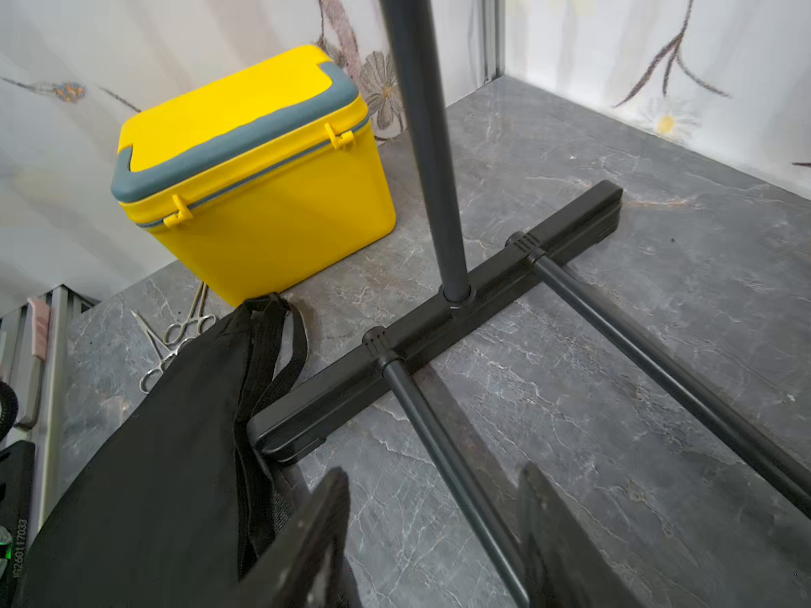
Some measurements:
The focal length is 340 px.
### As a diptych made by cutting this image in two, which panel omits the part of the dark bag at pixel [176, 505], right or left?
right

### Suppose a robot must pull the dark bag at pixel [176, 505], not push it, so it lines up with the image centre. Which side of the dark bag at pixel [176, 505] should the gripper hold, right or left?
right

